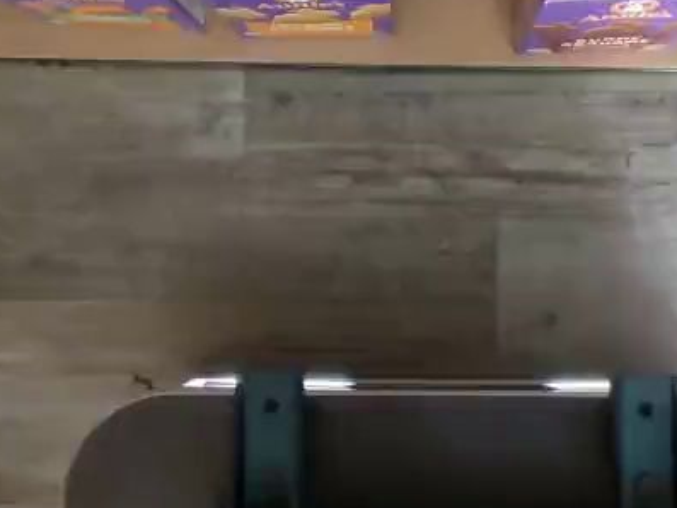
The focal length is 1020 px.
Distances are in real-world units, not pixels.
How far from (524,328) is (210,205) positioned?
1.068ft

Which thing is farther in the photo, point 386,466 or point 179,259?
point 179,259

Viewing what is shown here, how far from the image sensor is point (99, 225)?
3.317ft

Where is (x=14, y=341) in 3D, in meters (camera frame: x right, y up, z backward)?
(-0.315, -0.085, -1.023)

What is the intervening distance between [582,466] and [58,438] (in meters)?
0.56

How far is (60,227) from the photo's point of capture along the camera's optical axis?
1014mm

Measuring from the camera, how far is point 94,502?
0.67 meters

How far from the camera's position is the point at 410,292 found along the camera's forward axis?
988 millimetres

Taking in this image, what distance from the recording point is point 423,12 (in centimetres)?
90.8

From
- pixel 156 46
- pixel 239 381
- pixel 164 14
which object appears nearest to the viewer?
pixel 239 381

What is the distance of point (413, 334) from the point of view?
98.9 centimetres

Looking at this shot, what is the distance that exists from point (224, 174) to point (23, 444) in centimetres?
32.8

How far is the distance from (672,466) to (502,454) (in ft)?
0.35

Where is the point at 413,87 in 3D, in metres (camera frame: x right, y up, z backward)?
(0.072, 0.159, -0.979)

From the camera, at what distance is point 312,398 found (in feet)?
2.20

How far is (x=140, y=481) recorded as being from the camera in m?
0.67

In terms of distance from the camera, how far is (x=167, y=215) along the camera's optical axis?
100.5 cm

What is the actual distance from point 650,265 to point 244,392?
0.48 meters

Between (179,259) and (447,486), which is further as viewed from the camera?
(179,259)

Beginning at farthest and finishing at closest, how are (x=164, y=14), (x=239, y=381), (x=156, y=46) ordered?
(x=156, y=46)
(x=164, y=14)
(x=239, y=381)

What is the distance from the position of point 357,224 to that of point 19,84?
353 mm

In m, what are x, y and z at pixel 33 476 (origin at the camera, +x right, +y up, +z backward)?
(-0.297, -0.217, -1.025)

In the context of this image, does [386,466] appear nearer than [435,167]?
Yes
